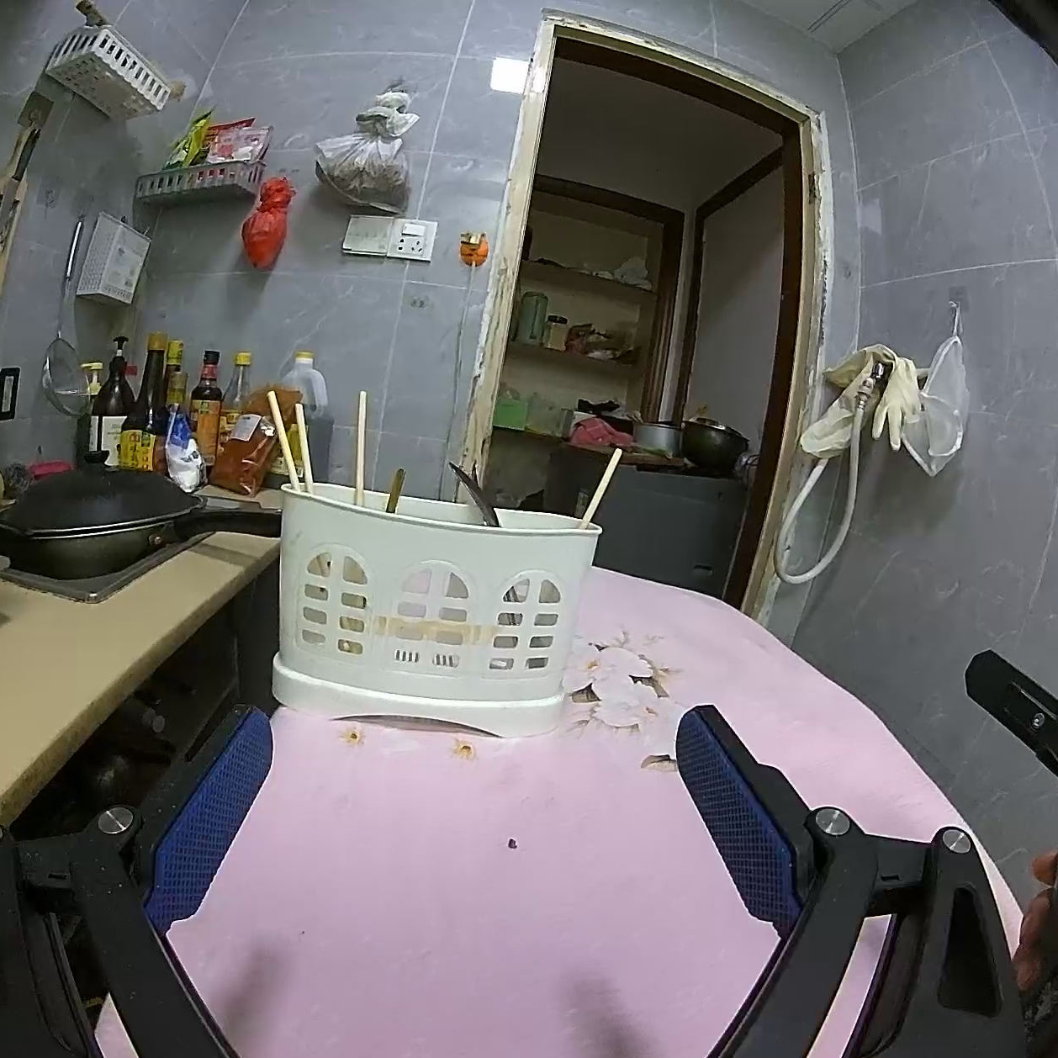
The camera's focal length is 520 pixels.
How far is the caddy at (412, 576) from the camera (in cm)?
30.0
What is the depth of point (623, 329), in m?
2.102
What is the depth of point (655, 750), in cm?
29.4
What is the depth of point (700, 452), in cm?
142.3
